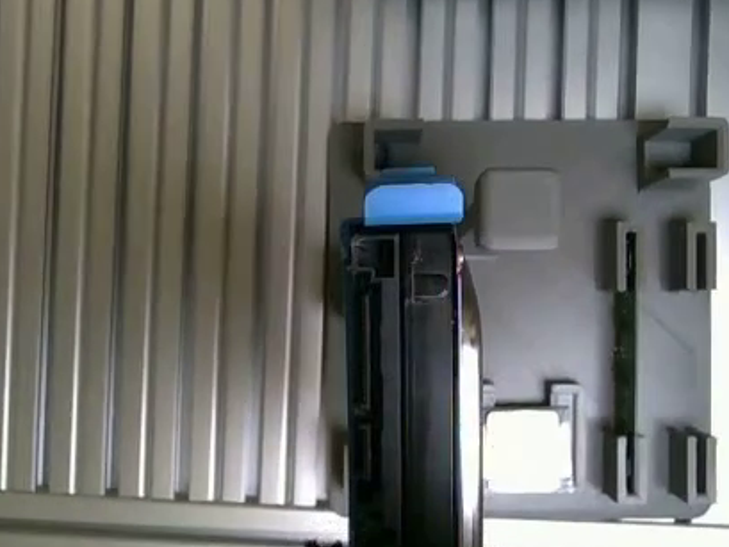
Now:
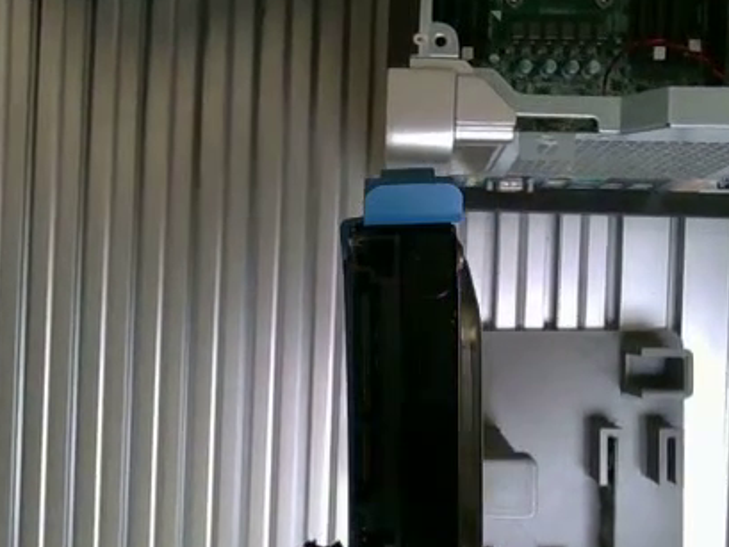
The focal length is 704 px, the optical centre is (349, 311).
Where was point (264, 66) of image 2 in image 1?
out of view
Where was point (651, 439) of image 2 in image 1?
[675, 242]
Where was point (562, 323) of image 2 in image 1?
[568, 113]
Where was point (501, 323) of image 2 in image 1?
[497, 114]
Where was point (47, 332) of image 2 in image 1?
out of view
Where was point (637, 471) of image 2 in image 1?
[659, 283]
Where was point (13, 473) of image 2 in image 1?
out of view
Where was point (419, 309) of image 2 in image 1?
moved
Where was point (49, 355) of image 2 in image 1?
out of view
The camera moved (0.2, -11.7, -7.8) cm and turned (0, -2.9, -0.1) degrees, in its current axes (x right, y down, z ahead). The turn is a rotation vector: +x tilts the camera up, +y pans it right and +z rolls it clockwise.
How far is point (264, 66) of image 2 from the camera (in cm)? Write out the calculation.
Match in image 1: out of view, so can't triangulate
Estimated depth ≈ 47.5 cm
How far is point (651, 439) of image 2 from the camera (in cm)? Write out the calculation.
Match in image 1: (675, 242)
Lens distortion: small
Corrected for the turn = (675, 242) rotated by (0, 2.9, 0.1) degrees = (719, 241)
Disparity in y = 241 − 439 = -198 px
Pixels from centre = 241 − 311 = -70 px
Depth = (focal length × move down − pixels from centre × move ahead) / disparity = (704 × (-11.7) − (-70) × (-7.8)) / (-198) = (-8236.8 − 546) / (-198) = -8782.8 / (-198) = 44.4 cm
